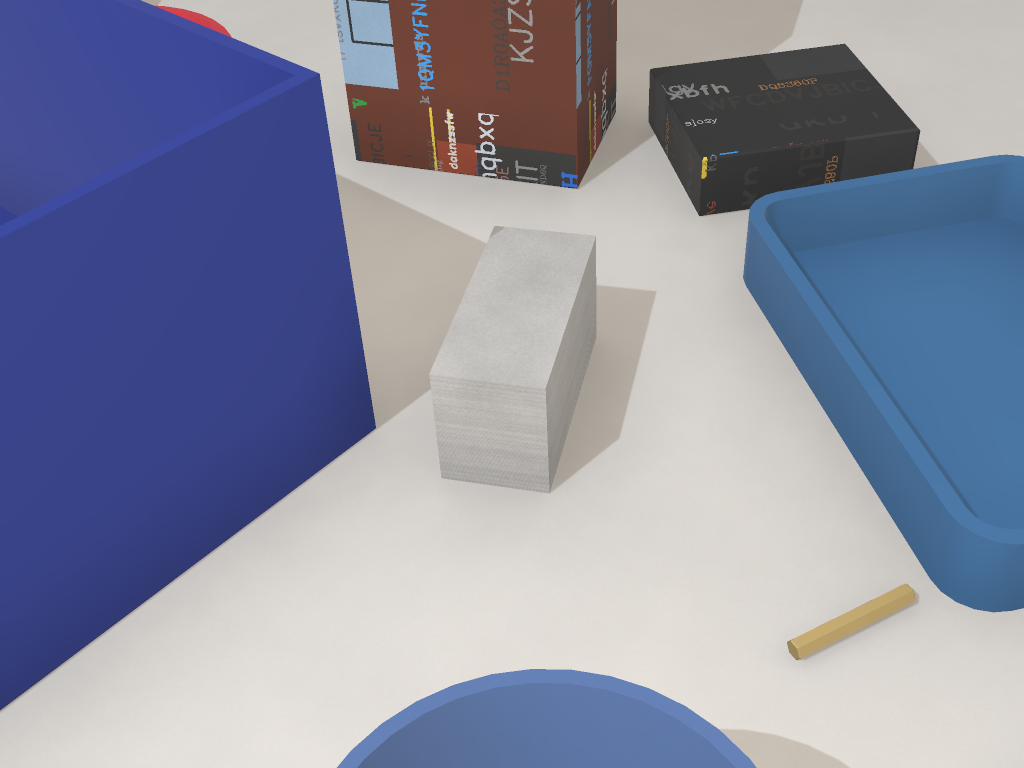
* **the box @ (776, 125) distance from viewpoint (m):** 0.467
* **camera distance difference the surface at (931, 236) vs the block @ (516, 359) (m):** 0.100
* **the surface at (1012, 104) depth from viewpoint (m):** 0.521
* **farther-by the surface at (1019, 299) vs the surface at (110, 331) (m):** 0.124
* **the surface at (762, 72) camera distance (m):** 0.499
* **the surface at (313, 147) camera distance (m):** 0.319
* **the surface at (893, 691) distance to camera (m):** 0.308
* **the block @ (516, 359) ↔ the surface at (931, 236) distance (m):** 0.184
